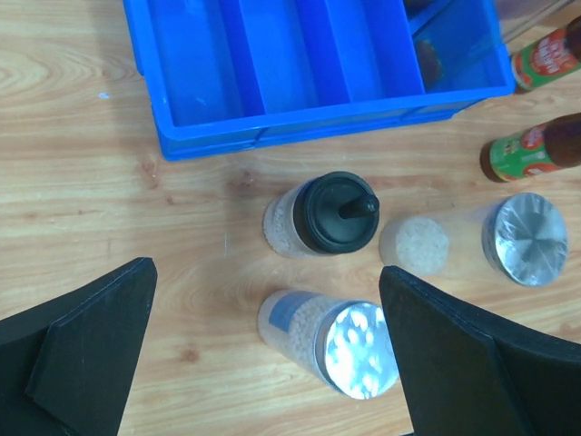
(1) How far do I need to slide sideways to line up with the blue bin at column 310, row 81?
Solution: 0.040 m to the right
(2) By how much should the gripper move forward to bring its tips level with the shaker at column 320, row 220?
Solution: about 0.100 m
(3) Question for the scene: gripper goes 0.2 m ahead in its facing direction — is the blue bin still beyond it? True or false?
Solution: true
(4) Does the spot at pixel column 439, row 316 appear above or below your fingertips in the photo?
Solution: below
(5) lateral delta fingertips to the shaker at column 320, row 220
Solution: 0.037 m to the right
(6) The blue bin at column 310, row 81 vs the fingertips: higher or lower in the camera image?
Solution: higher
